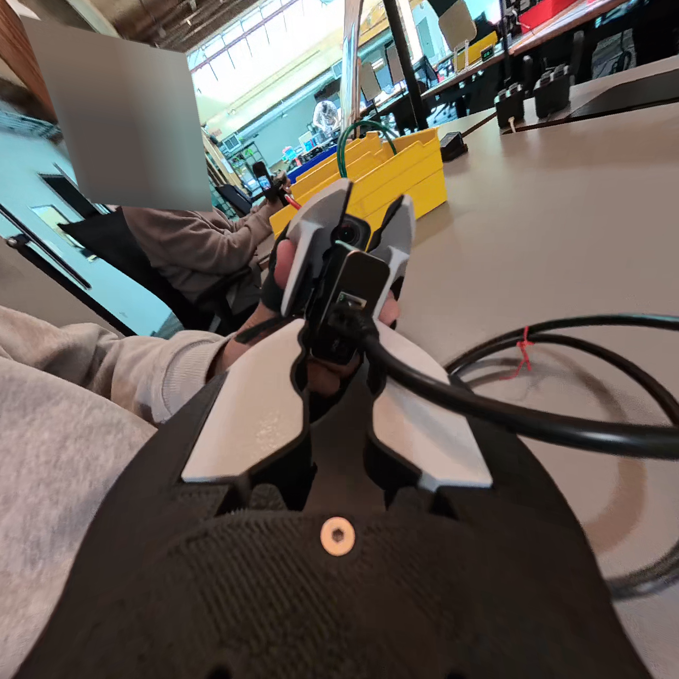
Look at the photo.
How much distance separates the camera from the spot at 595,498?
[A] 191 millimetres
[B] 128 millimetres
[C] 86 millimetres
B
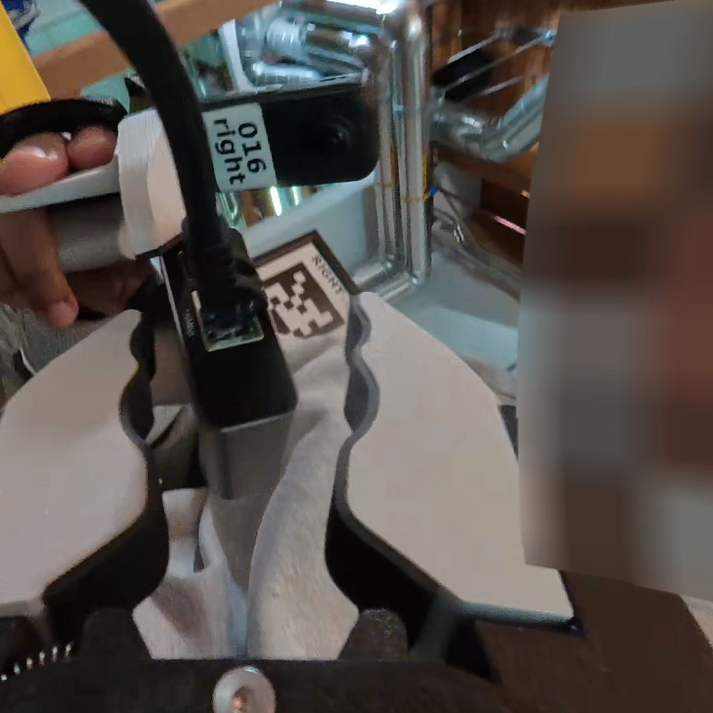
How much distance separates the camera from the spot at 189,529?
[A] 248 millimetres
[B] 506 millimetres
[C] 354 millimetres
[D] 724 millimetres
C
